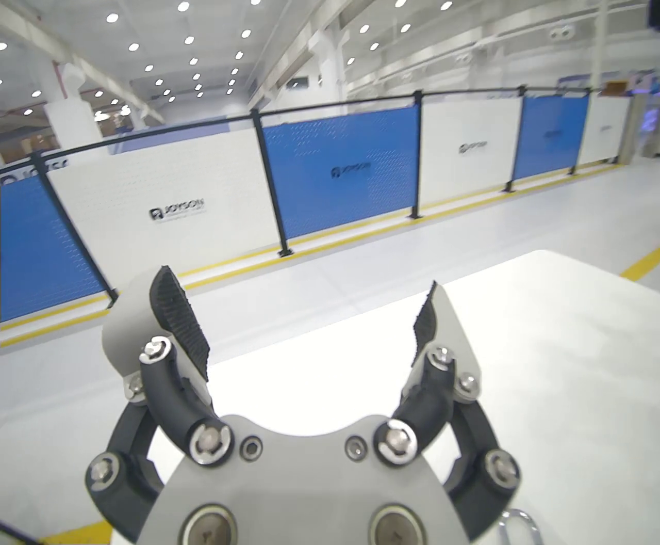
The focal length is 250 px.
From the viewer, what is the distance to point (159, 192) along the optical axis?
1776mm

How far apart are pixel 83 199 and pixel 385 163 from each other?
243.6 centimetres

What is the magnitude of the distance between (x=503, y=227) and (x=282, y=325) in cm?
208.6

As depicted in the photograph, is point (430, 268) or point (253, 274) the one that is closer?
point (430, 268)

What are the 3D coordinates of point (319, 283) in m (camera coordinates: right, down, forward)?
(0.052, 0.052, 1.795)

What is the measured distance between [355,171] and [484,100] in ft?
5.217

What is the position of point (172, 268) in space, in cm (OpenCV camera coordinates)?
(-118.2, -6.1, 206.3)

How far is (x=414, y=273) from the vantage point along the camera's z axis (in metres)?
1.721

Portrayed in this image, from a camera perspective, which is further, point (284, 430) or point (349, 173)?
point (349, 173)

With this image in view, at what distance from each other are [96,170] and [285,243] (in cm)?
146.1

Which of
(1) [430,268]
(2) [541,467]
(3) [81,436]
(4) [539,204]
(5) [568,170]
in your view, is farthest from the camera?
(5) [568,170]

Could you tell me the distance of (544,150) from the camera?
113.44 inches

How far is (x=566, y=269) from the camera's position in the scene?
535 mm

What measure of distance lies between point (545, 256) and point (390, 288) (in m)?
1.041

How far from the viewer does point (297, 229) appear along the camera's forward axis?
2.255 metres

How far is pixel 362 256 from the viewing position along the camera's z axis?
6.622ft

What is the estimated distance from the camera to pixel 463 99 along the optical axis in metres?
2.265

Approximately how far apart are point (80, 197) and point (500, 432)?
2400 mm

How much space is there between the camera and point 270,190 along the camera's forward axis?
6.667ft

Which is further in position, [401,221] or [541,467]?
[401,221]

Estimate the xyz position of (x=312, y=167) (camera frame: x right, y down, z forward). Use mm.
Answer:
(0, -912, 2065)

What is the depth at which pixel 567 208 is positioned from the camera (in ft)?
7.390

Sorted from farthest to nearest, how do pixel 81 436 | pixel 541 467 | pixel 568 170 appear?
pixel 568 170, pixel 81 436, pixel 541 467
